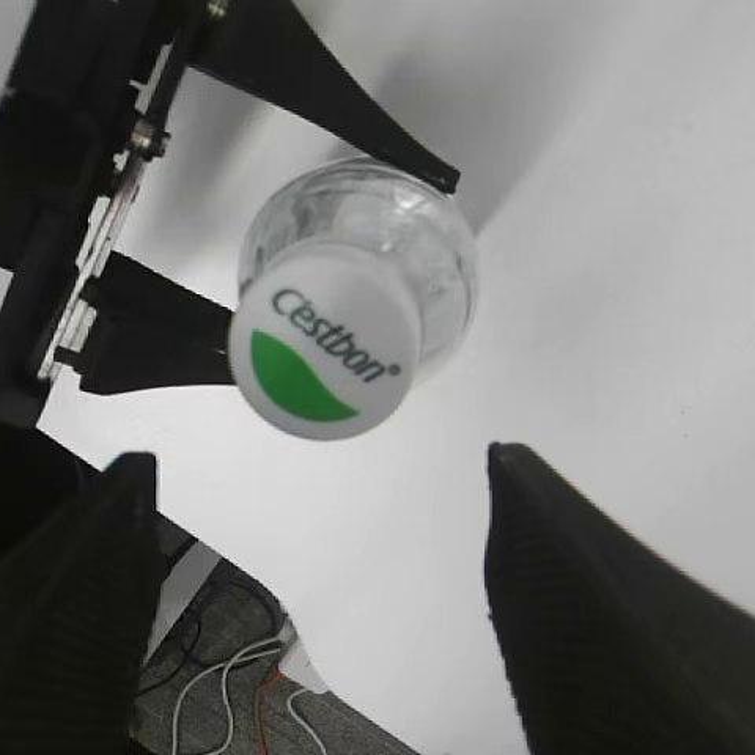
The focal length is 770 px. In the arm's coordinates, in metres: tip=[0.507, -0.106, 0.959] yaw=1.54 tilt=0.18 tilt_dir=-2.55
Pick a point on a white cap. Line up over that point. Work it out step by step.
White cap: pixel (324, 334)
Spot straight below the gripper: (362, 284)
Error right in the picture: about -0.001 m
Error up in the picture: about 0.025 m (measured parallel to the ground, though from here the point appears below the landing spot)
Picture right, in the arm's axes = (cos(yaw), sin(yaw)) = (cos(1.54), sin(1.54)) = (0.031, 1.000)
Picture up, in the arm's axes = (-sin(yaw), cos(yaw)) = (-1.000, 0.031)
Move = error right * picture right + error up * picture up = -0.001 * (0.031, 1.000) + 0.025 * (-1.000, 0.031) = (-0.025, 0.000) m
Goal = tip + move = (0.507, -0.106) + (-0.025, 0.000) = (0.482, -0.106) m
Distance to move = sqrt((-0.025)^2 + 0.000^2) = 0.025 m
Lined up before moving (within 0.02 m)? 0.025 >= 0.02, so no
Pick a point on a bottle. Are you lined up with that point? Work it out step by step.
Bottle: pixel (360, 258)
Spot straight below the gripper: (362, 284)
Error right in the picture: about 0.005 m
Error up in the picture: about 0.037 m
Picture right, in the arm's axes = (cos(yaw), sin(yaw)) = (cos(1.54), sin(1.54)) = (0.031, 1.000)
Picture up, in the arm's axes = (-sin(yaw), cos(yaw)) = (-1.000, 0.031)
Move = error right * picture right + error up * picture up = 0.005 * (0.031, 1.000) + 0.037 * (-1.000, 0.031) = (-0.037, 0.006) m
Goal = tip + move = (0.507, -0.106) + (-0.037, 0.006) = (0.470, -0.100) m
Distance to move = sqrt((-0.037)^2 + 0.006^2) = 0.037 m
Lined up (within 0.02 m)? 0.037 >= 0.02, so no
